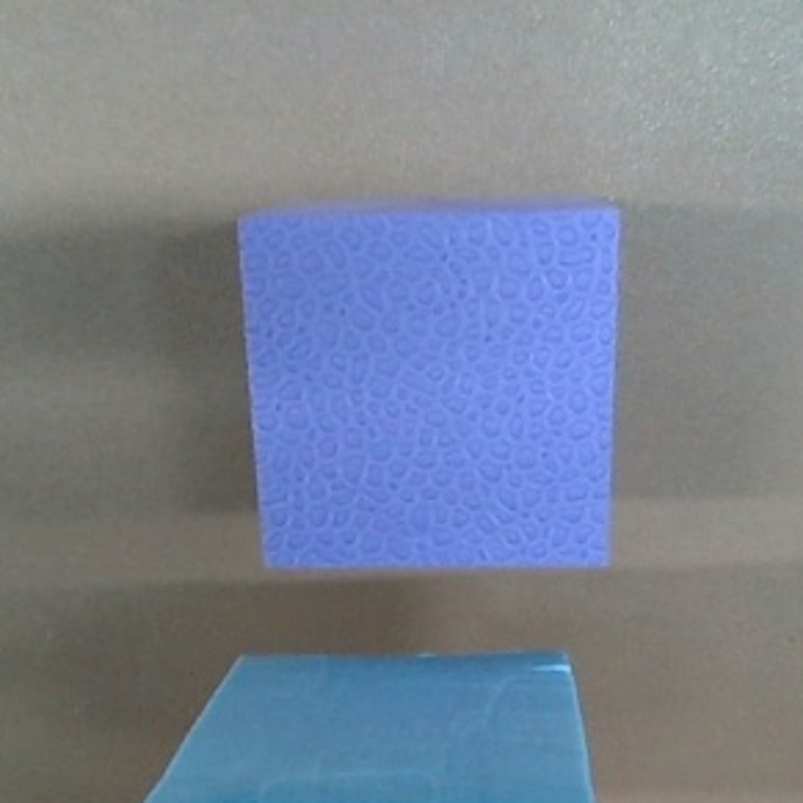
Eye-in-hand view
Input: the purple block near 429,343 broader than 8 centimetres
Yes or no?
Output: No.
